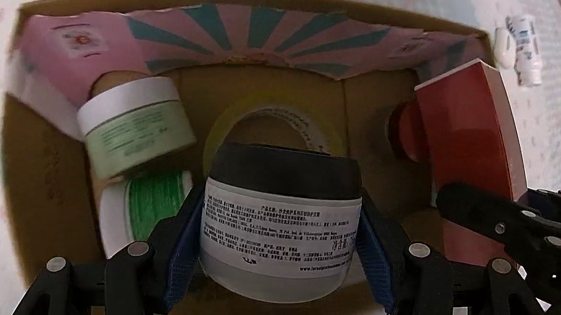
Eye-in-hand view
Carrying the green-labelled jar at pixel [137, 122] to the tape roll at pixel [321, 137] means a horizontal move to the right in the frame.
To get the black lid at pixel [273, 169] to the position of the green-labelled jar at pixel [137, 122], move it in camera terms 7.3 cm to the left, 1.3 cm up and 6.1 cm forward.
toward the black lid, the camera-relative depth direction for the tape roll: closer
